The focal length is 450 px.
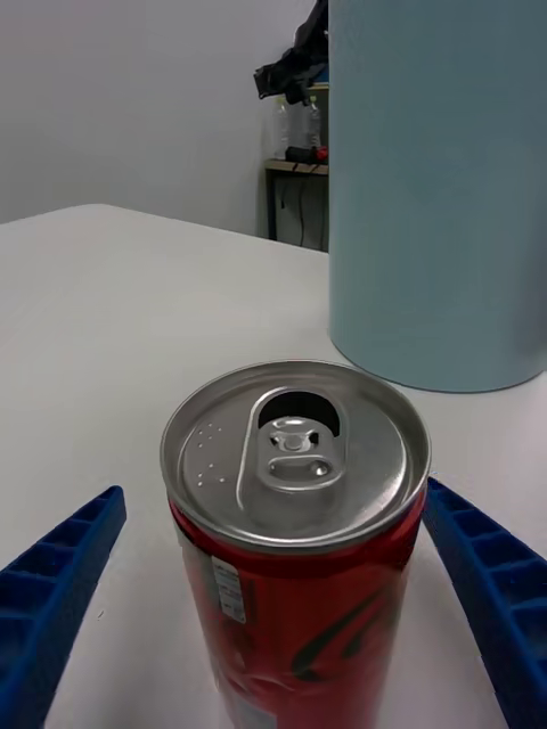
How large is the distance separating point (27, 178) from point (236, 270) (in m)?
0.97

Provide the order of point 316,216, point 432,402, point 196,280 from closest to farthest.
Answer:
point 432,402
point 196,280
point 316,216

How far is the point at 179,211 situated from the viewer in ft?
4.91

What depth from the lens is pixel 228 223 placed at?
167.7 centimetres

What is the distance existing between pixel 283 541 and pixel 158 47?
1550 mm

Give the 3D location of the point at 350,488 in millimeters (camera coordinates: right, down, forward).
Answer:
(15, 22, 80)

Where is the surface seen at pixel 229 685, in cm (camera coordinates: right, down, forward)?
(-1.0, 7.7, 10.7)

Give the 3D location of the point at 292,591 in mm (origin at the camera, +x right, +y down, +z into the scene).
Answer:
(4, 38, 75)

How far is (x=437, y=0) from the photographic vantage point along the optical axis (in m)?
0.17

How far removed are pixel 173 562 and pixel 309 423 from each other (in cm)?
11.8

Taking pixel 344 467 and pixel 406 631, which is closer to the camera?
pixel 344 467

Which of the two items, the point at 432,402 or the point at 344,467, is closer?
the point at 344,467

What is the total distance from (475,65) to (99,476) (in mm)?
244

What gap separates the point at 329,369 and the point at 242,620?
0.188 feet

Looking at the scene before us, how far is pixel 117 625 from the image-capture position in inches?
6.29

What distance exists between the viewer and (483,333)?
23.9cm

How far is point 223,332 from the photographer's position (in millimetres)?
340

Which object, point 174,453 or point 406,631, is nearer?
point 174,453

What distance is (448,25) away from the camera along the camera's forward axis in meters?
0.17

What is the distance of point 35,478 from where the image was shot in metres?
0.22

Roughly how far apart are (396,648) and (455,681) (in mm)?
19

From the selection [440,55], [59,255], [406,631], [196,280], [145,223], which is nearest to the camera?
[406,631]

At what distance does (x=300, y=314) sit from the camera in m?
0.36
